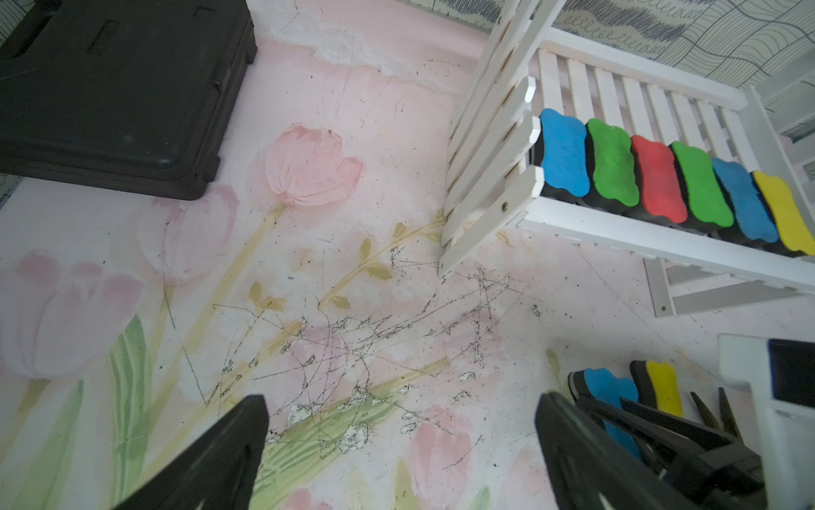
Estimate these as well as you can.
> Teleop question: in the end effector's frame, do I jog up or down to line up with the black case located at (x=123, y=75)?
Move the gripper up.
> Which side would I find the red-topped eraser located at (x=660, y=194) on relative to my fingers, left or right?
Right, no doubt.
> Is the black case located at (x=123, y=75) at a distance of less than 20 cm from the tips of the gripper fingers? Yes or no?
no
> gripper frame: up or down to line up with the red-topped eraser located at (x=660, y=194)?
The gripper should go up.
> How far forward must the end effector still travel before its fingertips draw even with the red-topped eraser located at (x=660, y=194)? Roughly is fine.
Around 14 cm to go.
